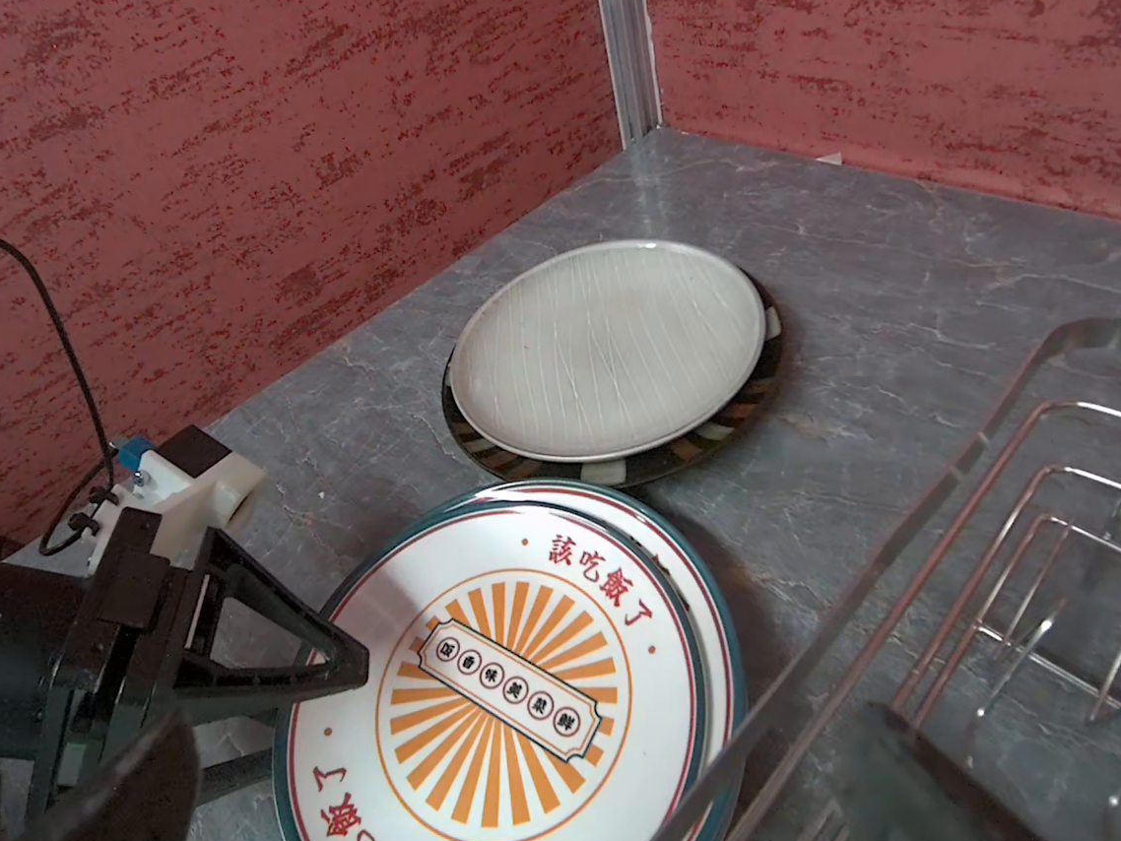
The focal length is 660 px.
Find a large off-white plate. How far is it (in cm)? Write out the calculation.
Position in the image: (611, 350)
Edge pixels: (459, 407), (756, 293)
Span in the image = sqrt((756 - 459)^2 + (407 - 293)^2) = 318 px
Actual span: about 20.3 cm
Depth = focal length * actual span / span in the image = 660 * 20.3 / 318 = 42.1 cm
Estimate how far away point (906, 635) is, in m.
0.29
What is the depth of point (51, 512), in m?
0.56
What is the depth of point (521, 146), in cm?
69.7
